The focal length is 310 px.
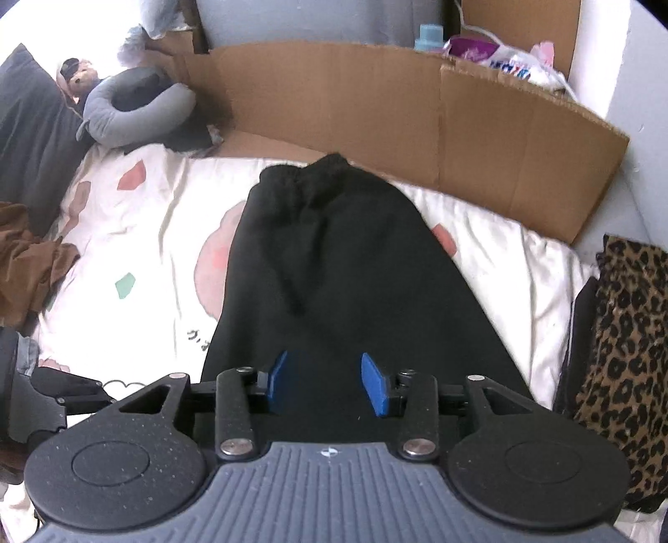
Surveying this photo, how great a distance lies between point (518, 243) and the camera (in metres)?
0.336

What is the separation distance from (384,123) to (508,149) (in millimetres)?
184

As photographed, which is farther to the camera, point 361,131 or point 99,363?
point 361,131

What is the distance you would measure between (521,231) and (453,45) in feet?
0.878

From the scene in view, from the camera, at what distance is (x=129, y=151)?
51.1 cm

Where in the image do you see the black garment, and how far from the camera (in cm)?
[334, 272], 34.9 cm

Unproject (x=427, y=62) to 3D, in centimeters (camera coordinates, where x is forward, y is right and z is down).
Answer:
(28.8, 11.4, -26.2)

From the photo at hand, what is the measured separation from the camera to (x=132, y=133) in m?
0.494

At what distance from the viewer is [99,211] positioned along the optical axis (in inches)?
18.83

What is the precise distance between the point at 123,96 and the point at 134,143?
0.162 m

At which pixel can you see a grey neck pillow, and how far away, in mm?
(139, 112), 486 mm

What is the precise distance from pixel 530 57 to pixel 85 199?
81.2 centimetres

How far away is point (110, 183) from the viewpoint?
1.604 ft

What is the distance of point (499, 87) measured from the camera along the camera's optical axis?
243mm

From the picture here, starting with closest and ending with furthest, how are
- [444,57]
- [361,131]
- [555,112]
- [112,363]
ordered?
[555,112], [444,57], [112,363], [361,131]

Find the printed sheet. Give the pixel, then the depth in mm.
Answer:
(134, 234), 449 mm

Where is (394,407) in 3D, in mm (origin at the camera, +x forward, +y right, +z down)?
(80, 17, 35)

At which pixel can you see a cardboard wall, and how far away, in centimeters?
[418, 113], 35.3 centimeters

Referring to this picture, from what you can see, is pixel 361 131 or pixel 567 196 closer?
pixel 567 196

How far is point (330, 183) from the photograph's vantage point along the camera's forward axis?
1.351ft

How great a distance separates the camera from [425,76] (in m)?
0.302
